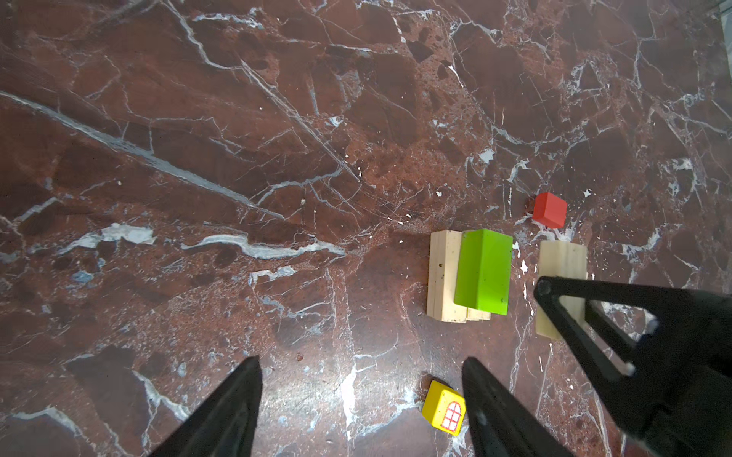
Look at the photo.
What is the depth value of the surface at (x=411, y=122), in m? Roughly 0.267 m from the viewpoint.
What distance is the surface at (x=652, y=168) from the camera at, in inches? Around 14.8 in.
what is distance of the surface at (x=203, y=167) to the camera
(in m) 0.207 m from the camera.
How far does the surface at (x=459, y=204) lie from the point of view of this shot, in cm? Depth: 27.3 cm.
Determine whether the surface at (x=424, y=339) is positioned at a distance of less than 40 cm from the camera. Yes.
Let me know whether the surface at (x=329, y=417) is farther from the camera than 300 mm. No.
